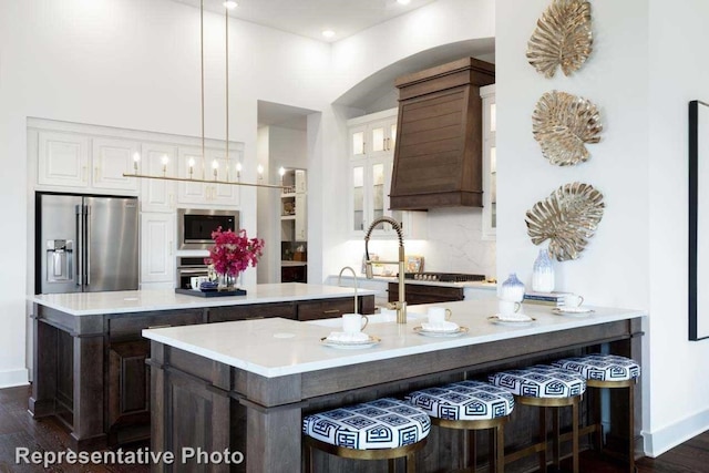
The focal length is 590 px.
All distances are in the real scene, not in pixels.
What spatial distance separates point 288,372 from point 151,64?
4.89 metres

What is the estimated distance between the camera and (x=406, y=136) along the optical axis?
20.4 ft

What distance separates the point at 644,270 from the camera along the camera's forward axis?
11.0 feet

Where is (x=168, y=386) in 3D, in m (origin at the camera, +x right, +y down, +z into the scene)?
(-0.79, 0.64, 2.52)

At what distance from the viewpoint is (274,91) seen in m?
6.83

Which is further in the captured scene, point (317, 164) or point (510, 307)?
point (317, 164)

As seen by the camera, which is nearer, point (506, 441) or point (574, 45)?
point (506, 441)

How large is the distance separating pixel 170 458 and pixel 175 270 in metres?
3.82

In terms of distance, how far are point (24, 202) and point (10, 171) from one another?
11.2 inches

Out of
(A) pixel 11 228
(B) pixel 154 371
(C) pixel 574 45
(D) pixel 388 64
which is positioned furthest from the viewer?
(D) pixel 388 64

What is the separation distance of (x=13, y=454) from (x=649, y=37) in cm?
428

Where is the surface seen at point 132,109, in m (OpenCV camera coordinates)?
(-2.17, -1.24, 5.76)

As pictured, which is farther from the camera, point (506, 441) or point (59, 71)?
point (59, 71)

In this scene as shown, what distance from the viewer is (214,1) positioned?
6.08m

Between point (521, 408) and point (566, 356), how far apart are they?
0.53m

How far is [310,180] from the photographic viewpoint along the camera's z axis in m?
7.43

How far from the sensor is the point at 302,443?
2.18m

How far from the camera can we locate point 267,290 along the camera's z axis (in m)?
4.74

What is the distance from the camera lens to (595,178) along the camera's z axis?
11.7 ft

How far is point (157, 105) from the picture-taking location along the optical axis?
19.5ft

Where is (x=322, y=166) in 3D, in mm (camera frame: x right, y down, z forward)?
(-387, -856, 7238)

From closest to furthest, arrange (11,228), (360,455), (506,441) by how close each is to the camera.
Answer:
(360,455), (506,441), (11,228)

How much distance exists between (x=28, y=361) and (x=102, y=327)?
2.36 metres
